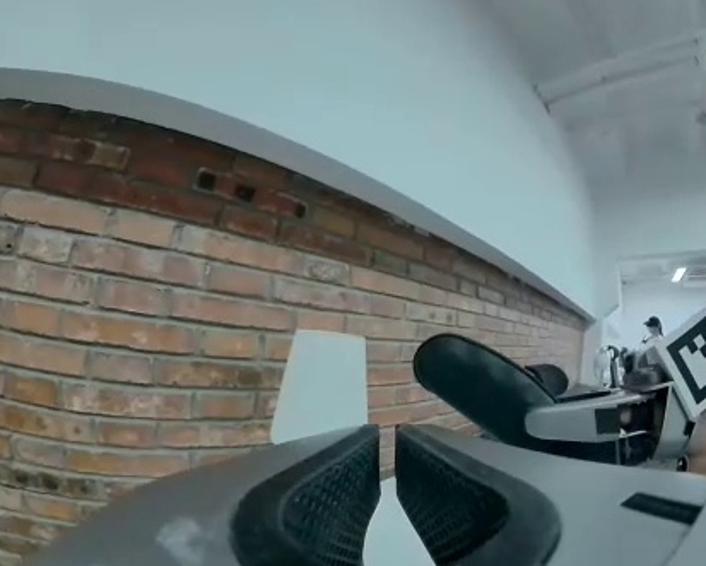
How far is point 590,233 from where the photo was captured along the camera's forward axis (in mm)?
1724

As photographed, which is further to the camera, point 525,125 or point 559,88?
point 559,88

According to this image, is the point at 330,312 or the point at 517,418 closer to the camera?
the point at 517,418

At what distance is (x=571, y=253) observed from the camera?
4.147ft

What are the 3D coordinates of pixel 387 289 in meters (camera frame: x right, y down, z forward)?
(0.087, 0.017, 0.656)

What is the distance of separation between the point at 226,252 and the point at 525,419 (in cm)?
50.9

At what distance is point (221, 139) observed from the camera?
0.41 meters

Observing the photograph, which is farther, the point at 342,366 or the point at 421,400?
the point at 421,400

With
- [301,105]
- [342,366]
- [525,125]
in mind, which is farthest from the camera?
[525,125]

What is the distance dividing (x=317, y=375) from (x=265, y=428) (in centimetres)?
22.9

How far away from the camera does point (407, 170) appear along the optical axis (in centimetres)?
52.8

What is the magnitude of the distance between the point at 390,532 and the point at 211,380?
0.44 meters

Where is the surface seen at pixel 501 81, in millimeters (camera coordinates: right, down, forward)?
(648, -939, 904)

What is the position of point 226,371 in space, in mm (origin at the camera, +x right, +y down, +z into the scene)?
(-234, 159, 439)

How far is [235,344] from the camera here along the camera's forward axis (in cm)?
45.3

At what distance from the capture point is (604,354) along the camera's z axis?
1493mm

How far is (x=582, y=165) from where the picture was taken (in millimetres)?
1712

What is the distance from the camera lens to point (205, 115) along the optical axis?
33.8cm

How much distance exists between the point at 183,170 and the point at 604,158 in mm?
2837

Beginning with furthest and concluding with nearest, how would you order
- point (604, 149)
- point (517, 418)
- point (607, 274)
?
point (607, 274), point (604, 149), point (517, 418)

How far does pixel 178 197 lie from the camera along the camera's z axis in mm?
416

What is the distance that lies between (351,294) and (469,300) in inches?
19.12

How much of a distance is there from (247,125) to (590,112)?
7.255 ft
